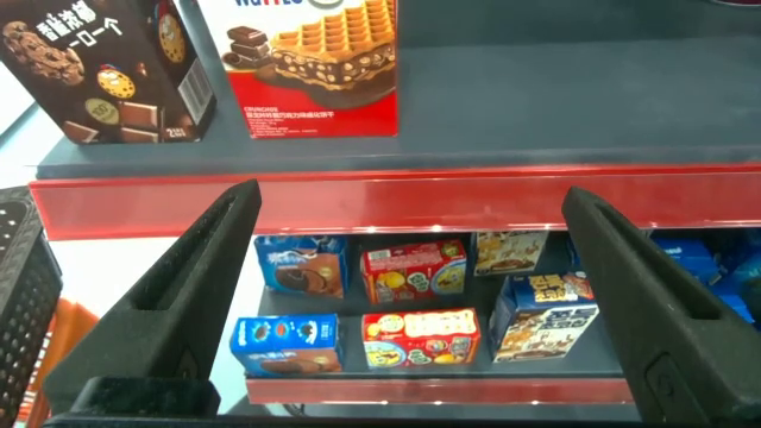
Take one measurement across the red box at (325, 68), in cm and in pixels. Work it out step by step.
Real span ≈ 9.5 cm
Edges: (225, 68), (396, 68)
Span in pixels = 396 − 225 = 171 px
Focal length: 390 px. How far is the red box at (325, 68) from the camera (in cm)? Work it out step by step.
Depth = focal length × real span / span in pixels = 390 × 9.5 / 171 = 21.7 cm
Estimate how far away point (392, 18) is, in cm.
19.4
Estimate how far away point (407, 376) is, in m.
0.529
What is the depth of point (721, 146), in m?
0.225
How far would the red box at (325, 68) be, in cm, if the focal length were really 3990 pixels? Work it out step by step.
Depth = focal length × real span / span in pixels = 3990 × 9.5 / 171 = 221.7 cm
